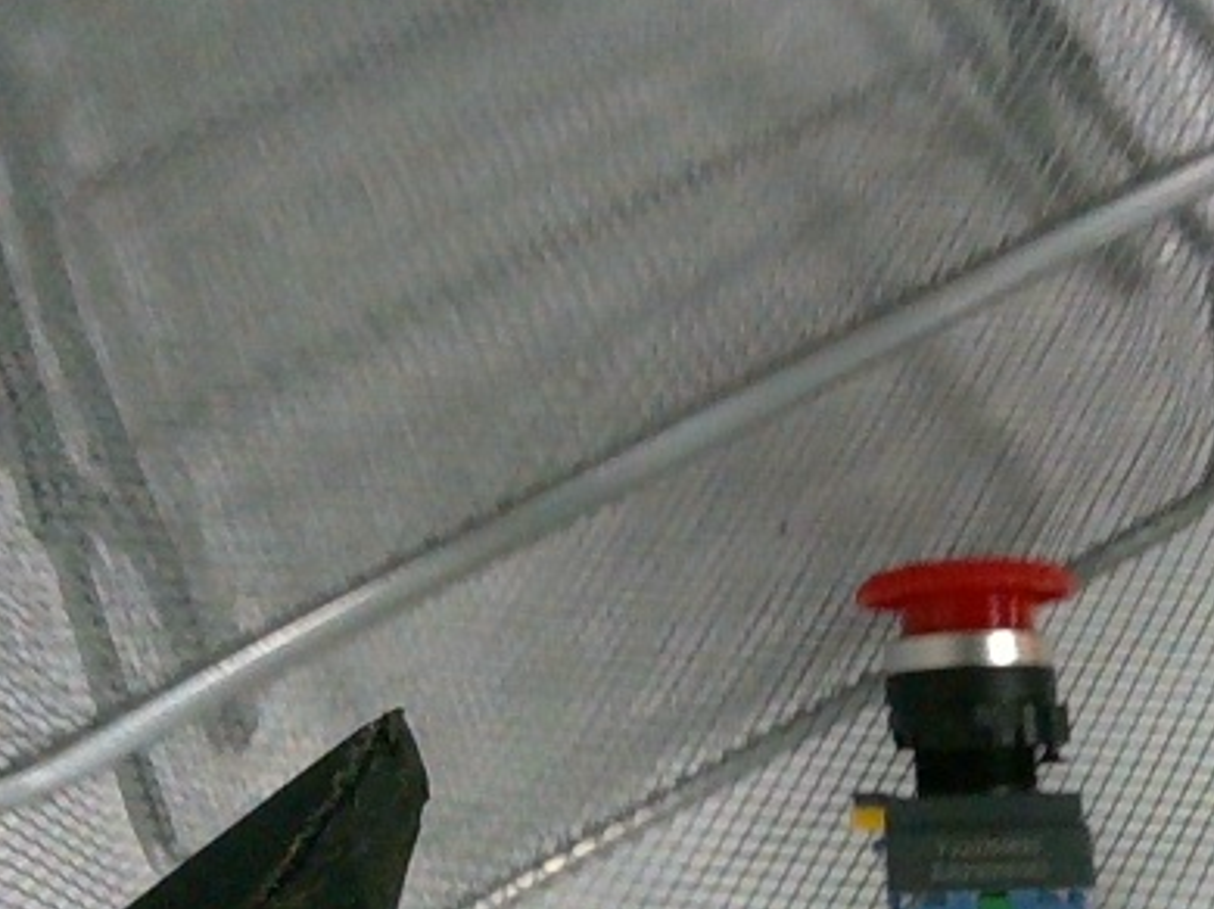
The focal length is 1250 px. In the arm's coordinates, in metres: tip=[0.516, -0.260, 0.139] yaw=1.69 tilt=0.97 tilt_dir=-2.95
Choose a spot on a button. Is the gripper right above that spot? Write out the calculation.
Button: pixel (982, 866)
Spot straight below the gripper: (902, 891)
Offset right in the picture ≈ 0.013 m
Offset up in the picture ≈ 0.004 m
Picture right, in the arm's axes = (cos(yaw), sin(yaw)) = (cos(1.69), sin(1.69)) = (-0.119, 0.993)
Picture up, in the arm's axes = (-sin(yaw), cos(yaw)) = (-0.993, -0.119)
Move = offset right · picture right + offset up · picture up = 0.013 · (-0.119, 0.993) + 0.004 · (-0.993, -0.119) = (-0.006, 0.012) m
Target = tip + move = (0.516, -0.260) + (-0.006, 0.012) = (0.510, -0.248) m
Length of the move = √((-0.006)² + 0.012²) = 0.013 m
Lined up (within 0.02 m)? 0.013 < 0.02, so yes
